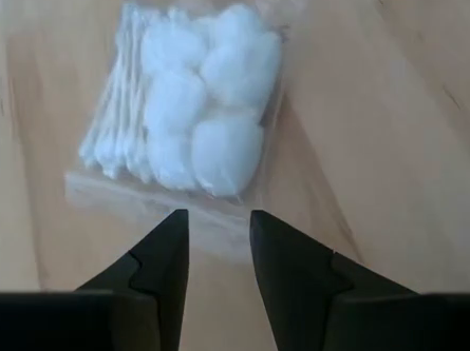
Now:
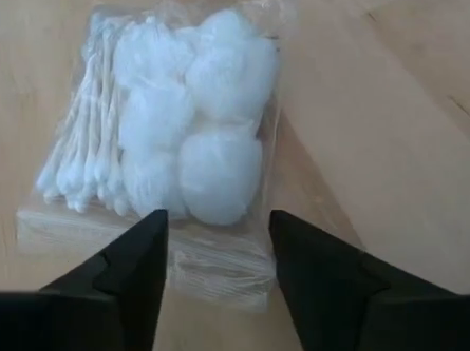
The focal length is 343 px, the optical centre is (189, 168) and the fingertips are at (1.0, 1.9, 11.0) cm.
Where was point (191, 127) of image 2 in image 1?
[203, 113]
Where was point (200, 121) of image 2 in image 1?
[211, 108]
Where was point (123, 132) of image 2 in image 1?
[146, 115]
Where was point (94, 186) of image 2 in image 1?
[124, 159]
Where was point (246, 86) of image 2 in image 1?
[252, 78]
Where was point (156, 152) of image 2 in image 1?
[173, 135]
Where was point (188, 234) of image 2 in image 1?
[198, 202]
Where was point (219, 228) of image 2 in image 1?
[223, 198]
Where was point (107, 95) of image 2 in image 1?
[134, 81]
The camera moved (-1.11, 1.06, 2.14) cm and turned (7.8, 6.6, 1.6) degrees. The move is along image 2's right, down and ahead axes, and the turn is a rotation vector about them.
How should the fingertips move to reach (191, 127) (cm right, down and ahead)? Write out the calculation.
In image 1: (203, 113)
Lens distortion: small
Without the rotation = (203, 113) rotated by (-7.8, -6.6, -1.6) degrees = (163, 160)
Parallax in y = 160 − 127 = 33 px
Pixels from centre = 160 − 168 = -8 px
Depth = (focal length × move down − pixels from centre × move ahead) ÷ parallax = (343 × 1.06 − (-8) × 2.14) ÷ 33 = (363.58 − (-17.12)) ÷ 33 = 380.7 ÷ 33 = 11.5 cm
Right of the camera = (x − centre x) × depth ÷ focal length = (191 − 189) × 11.5 ÷ 343 = 0.1 cm
Down from the camera = (y − centre y) × depth ÷ focal length = (127 − 168) × 11.5 ÷ 343 = -1.4 cm
Offset = (right, down, depth) − fingertips = (0.1, -1.4, 11.5) − (1.0, 1.9, 11.0) = (-0.9, -3.3, 0.5) cm
Between the fingers? no
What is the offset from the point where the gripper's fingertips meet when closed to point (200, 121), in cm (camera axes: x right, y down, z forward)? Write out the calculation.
In image 1: (211, 108)
Lens distortion: small
Without the rotation = (211, 108) rotated by (-7.8, -6.6, -1.6) degrees = (170, 155)
Parallax in y = 155 − 121 = 34 px
Pixels from centre = 155 − 168 = -13 px
Depth = (focal length × move down − pixels from centre × move ahead) ÷ parallax = (343 × 1.06 − (-13) × 2.14) ÷ 34 = (363.58 − (-27.82)) ÷ 34 = 391.4 ÷ 34 = 11.5 cm
Right of the camera = (x − centre x) × depth ÷ focal length = (200 − 189) × 11.5 ÷ 343 = 0.4 cm
Down from the camera = (y − centre y) × depth ÷ focal length = (121 − 168) × 11.5 ÷ 343 = -1.6 cm
Offset = (right, down, depth) − fingertips = (0.4, -1.6, 11.5) − (1.0, 1.9, 11.0) = (-0.6, -3.5, 0.5) cm
Between the fingers? no
